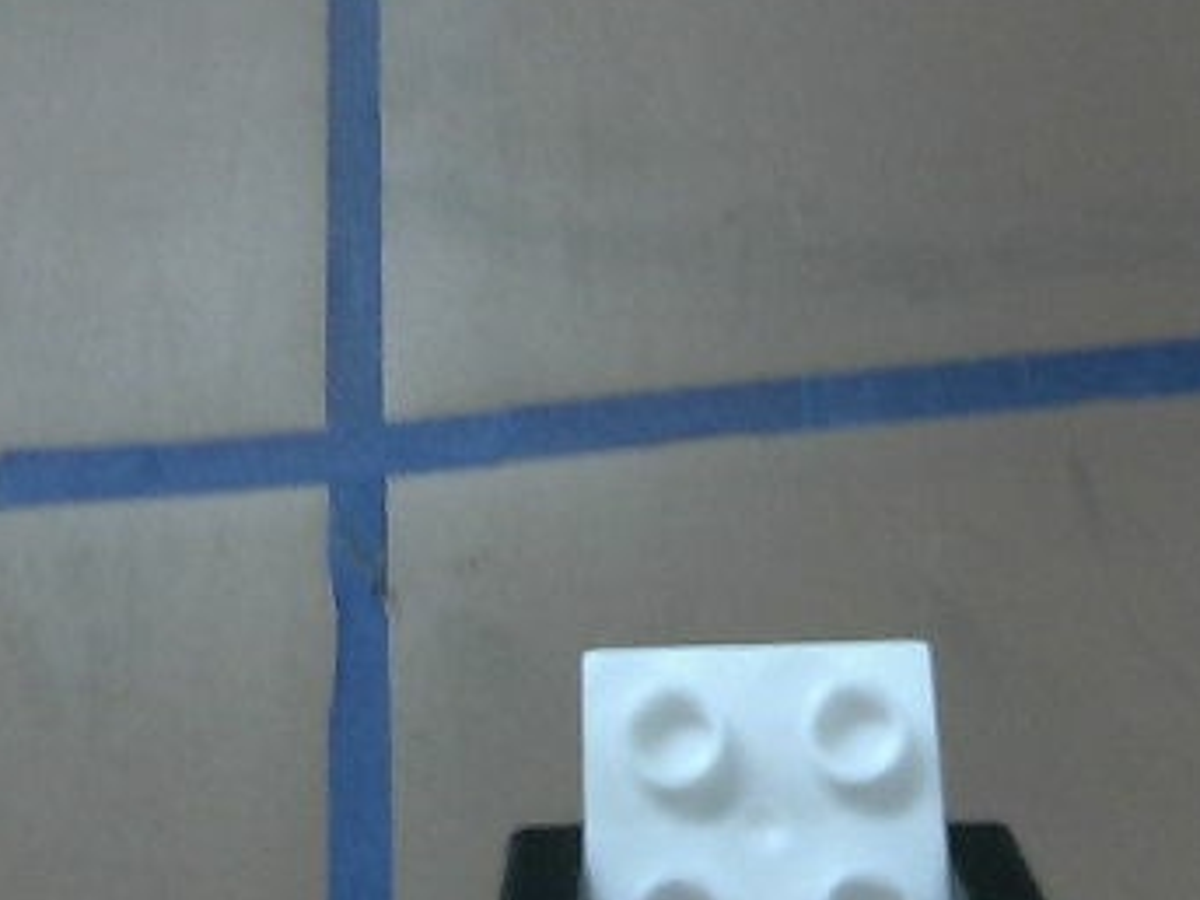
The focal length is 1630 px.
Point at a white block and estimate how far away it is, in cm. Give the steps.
Position in the image: (767, 870)
Edge pixels: (584, 838), (941, 828)
Size in the image = sqrt((941 - 584)**2 + (838 - 828)**2) = 357 px
Real size ~ 3.1 cm
Depth = focal length * real size / size in the image = 1630 * 3.1 / 357 = 14.2 cm
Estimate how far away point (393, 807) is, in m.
0.253
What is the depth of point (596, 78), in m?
0.303
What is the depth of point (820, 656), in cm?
14.8
